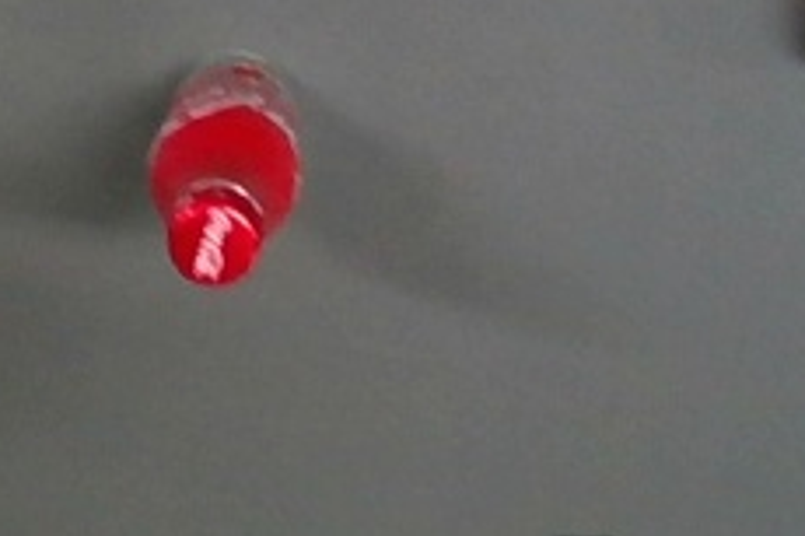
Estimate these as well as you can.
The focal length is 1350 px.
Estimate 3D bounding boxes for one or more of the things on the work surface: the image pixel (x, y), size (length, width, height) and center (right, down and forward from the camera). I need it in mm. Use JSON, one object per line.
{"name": "red bottle", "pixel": [225, 162], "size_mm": [49, 41, 193], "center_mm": [-62, -46, 480]}

